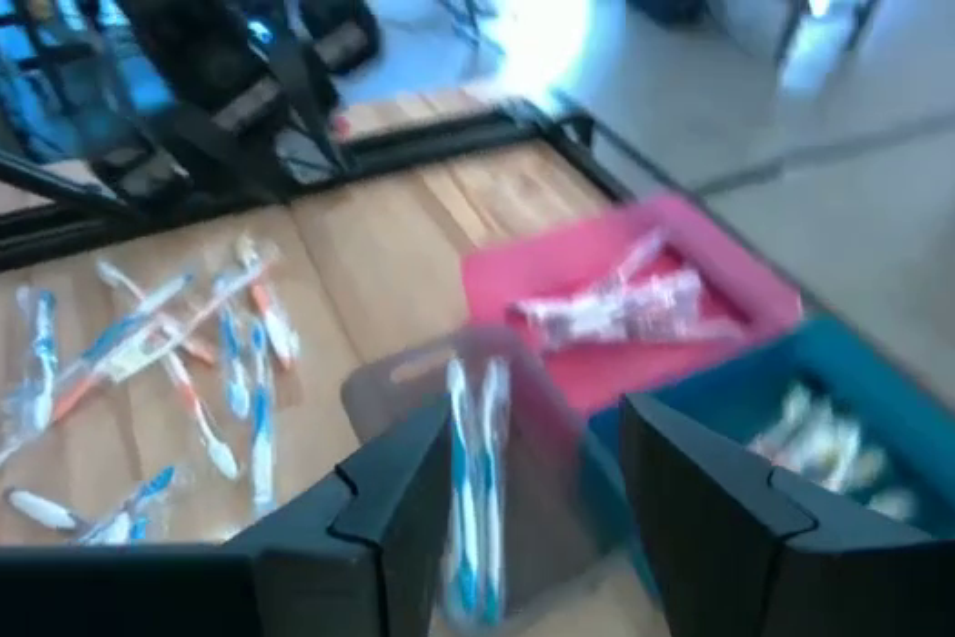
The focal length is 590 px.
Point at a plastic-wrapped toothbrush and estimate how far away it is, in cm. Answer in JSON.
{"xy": [464, 599], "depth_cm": 35.3}
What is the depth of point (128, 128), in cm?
32.6
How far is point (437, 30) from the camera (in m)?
3.08
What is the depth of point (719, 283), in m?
0.59
